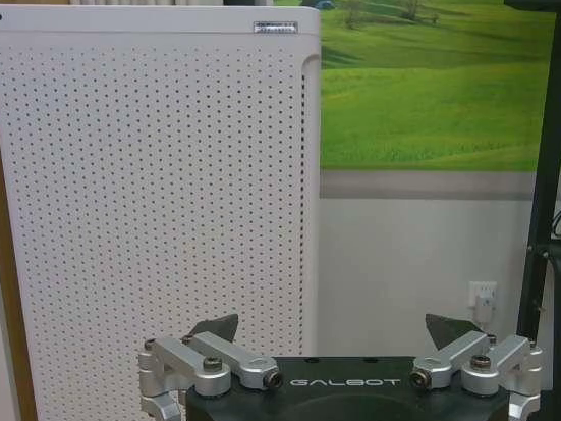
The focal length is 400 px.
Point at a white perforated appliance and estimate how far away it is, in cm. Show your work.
Pixel: (158, 224)
Edge pixels: (12, 236), (317, 236)
Span in pixels = 317 - 12 = 305 px
Actual span: about 54.6 cm
Depth = focal length * actual span / span in pixels = 400 * 54.6 / 305 = 71.6 cm
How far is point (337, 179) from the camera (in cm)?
119.1
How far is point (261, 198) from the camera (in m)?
0.69
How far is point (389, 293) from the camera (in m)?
1.26
